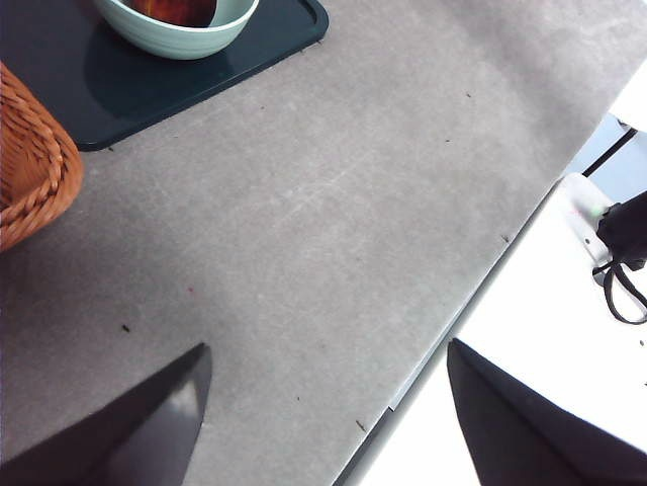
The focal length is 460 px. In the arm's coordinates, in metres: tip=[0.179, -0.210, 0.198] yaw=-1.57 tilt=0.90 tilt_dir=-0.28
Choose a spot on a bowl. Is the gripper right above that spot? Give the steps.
Bowl: at (163, 39)
Going straight down, the gripper lands at: (232, 430)
Error right in the picture ≈ -0.079 m
Error up in the picture ≈ 0.234 m
Picture right, in the arm's axes = (cos(yaw), sin(yaw)) = (cos(-1.57), sin(-1.57)) = (0.001, -1.000)
Picture up, in the arm's axes = (-sin(yaw), cos(yaw)) = (1.000, 0.001)
Move = error right × picture right + error up × picture up = -0.079 × (0.001, -1.000) + 0.234 × (1.000, 0.001) = (0.234, 0.079) m
New position = tip + move = (0.179, -0.210) + (0.234, 0.079) = (0.413, -0.131) m
Length of the move = √(0.234² + 0.079²) = 0.247 m
Lined up (within 0.02 m)? 0.247 ≥ 0.02, so no
